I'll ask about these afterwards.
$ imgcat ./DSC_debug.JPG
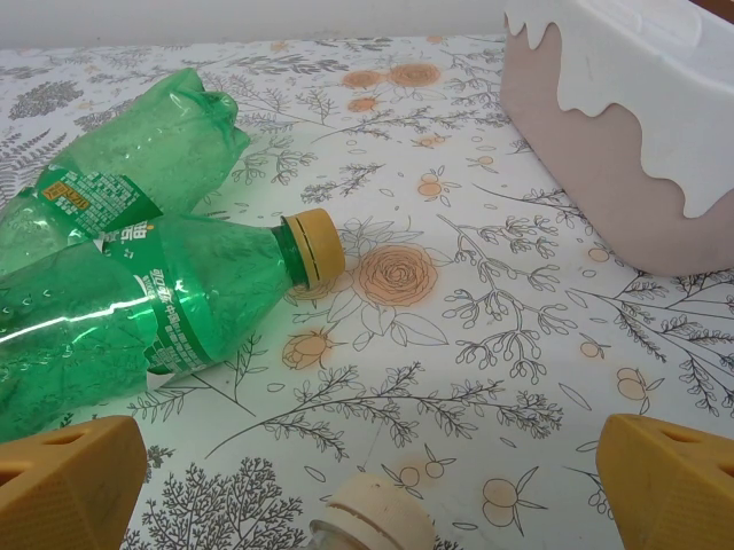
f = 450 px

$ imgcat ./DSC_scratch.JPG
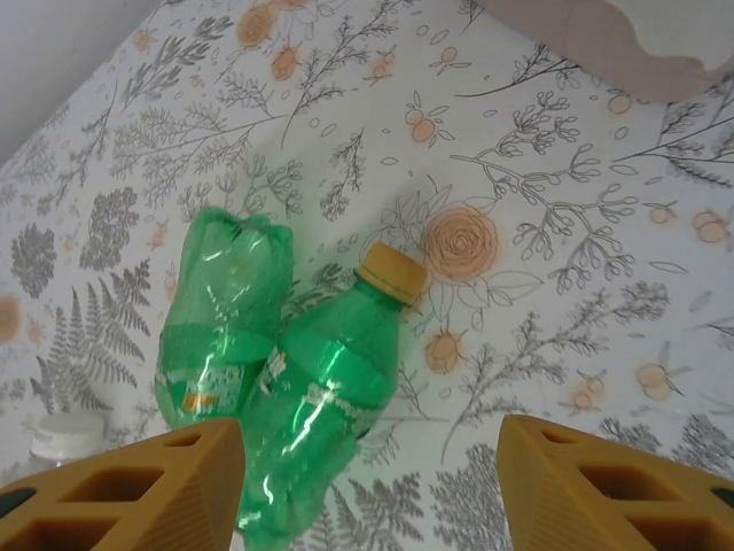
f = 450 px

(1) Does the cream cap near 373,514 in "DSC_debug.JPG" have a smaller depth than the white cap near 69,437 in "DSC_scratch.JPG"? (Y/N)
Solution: Y
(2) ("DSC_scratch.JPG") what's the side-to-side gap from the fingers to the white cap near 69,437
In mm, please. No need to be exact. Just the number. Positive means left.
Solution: +192
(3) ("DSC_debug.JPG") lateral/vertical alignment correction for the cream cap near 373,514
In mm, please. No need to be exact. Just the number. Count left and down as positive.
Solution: [-1, +39]
